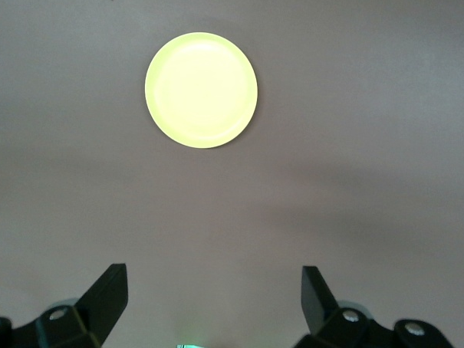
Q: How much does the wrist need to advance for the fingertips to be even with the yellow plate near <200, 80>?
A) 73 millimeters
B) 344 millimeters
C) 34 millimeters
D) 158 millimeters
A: B
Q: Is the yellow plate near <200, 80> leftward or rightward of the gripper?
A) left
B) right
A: A
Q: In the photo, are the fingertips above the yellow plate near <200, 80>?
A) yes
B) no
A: B
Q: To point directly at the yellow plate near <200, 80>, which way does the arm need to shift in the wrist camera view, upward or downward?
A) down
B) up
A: B
